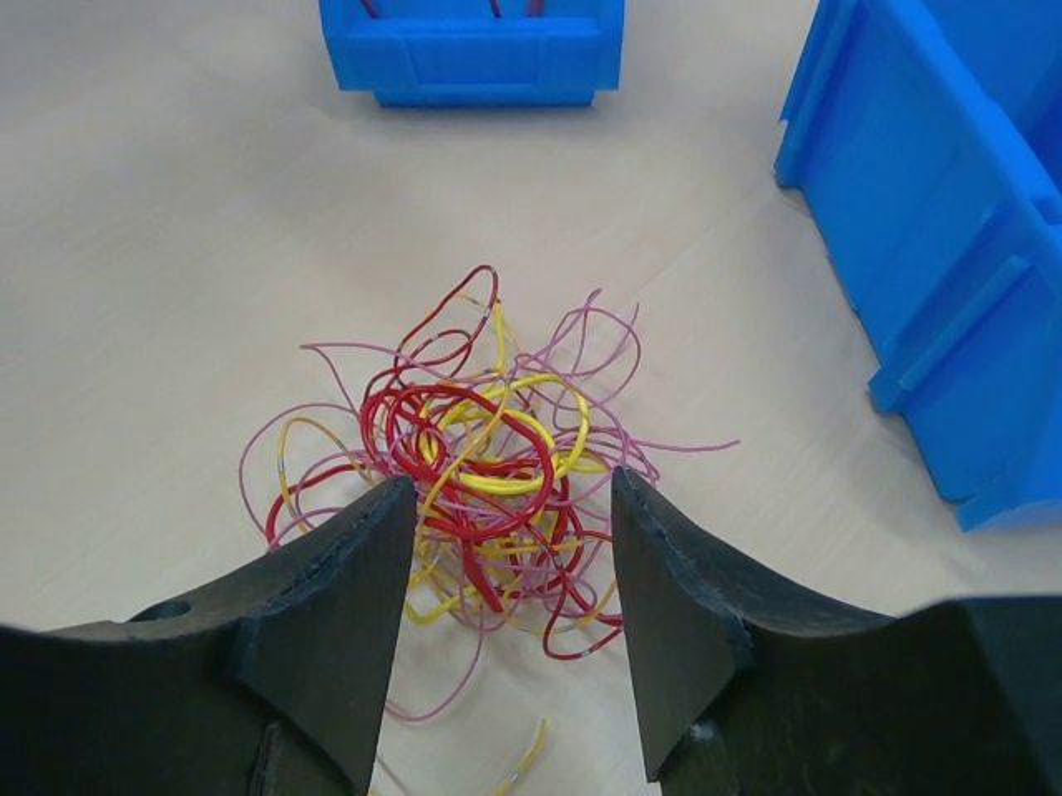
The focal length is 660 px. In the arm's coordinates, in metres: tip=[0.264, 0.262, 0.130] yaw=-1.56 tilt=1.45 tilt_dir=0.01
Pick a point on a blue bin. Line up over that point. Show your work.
Blue bin: at (923, 115)
Going straight down, the gripper lands at: (529, 616)
Error right in the image ≈ 0.144 m
Error up in the image ≈ 0.144 m
Image right, in the arm's axes = (cos(yaw), sin(yaw)) = (cos(-1.56), sin(-1.56)) = (0.011, -1.000)
Image up, in the arm's axes = (-sin(yaw), cos(yaw)) = (1.000, 0.011)
Move = error right * image right + error up * image up = 0.144 * (0.011, -1.000) + 0.144 * (1.000, 0.011) = (0.146, -0.142) m
New position = tip + move = (0.264, 0.262) + (0.146, -0.142) = (0.410, 0.120) m
Length of the move = sqrt(0.146^2 + (-0.142)^2) = 0.204 m
Lined up to begin with (within 0.02 m)? 0.204 >= 0.02, so no
